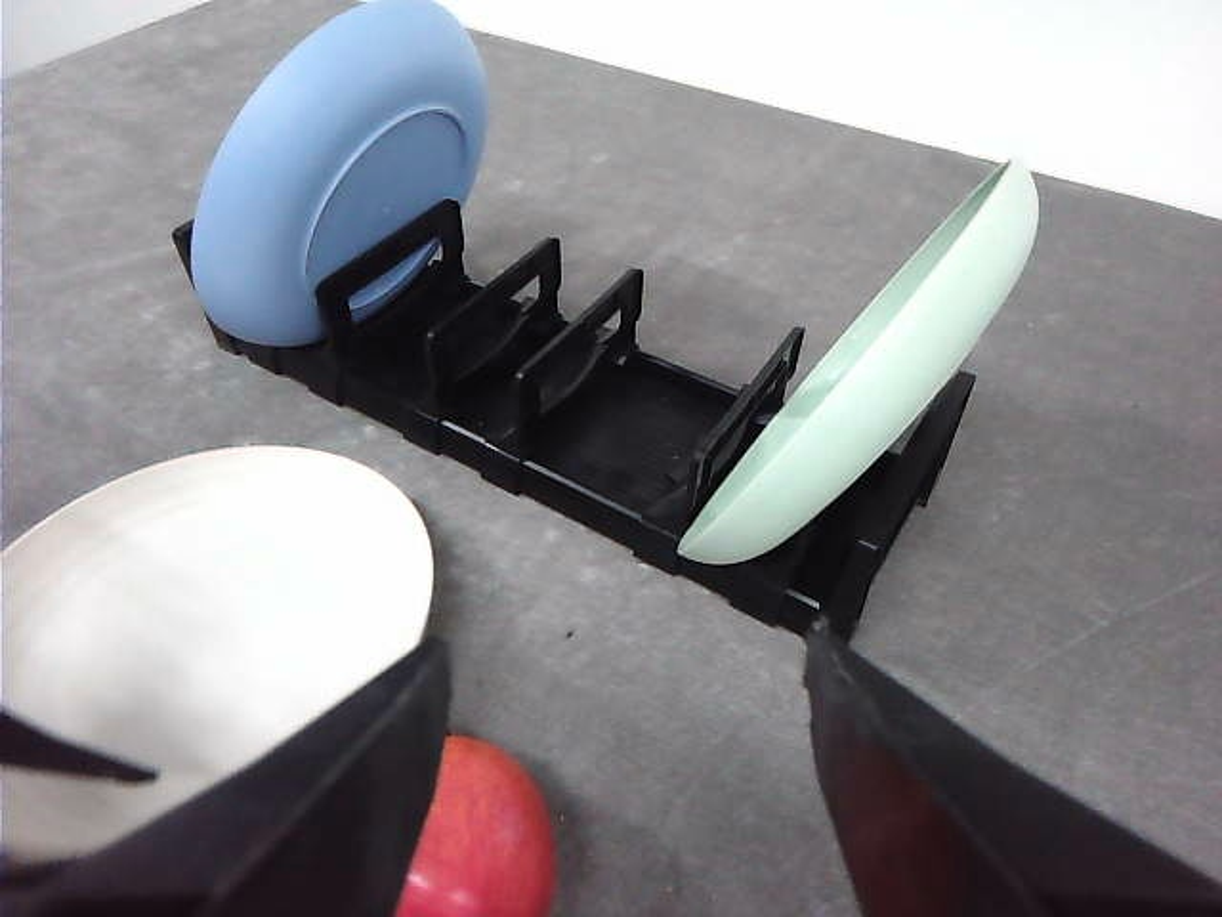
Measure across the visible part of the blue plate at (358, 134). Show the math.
Physical span ~ 17.7 cm
Edges: (201, 297), (468, 37)
Span in pixels = sqrt((468 - 201)**2 + (297 - 37)**2) = 373 px
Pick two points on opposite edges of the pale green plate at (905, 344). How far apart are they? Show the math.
Physical span ~ 16.5 cm
Edges: (717, 562), (1036, 194)
Span in pixels = sqrt((1036 - 717)**2 + (562 - 194)**2) = 487 px
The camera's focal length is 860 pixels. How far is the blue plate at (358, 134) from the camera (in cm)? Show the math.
Depth = focal length * physical span / span in pixels = 860 * 17.7 / 373 = 40.8 cm
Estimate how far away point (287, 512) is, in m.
0.417
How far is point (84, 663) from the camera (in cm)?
36.7
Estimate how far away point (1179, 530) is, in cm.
42.7
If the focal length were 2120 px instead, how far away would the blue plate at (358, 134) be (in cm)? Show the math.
Depth = focal length * physical span / span in pixels = 2120 * 17.7 / 373 = 100.6 cm
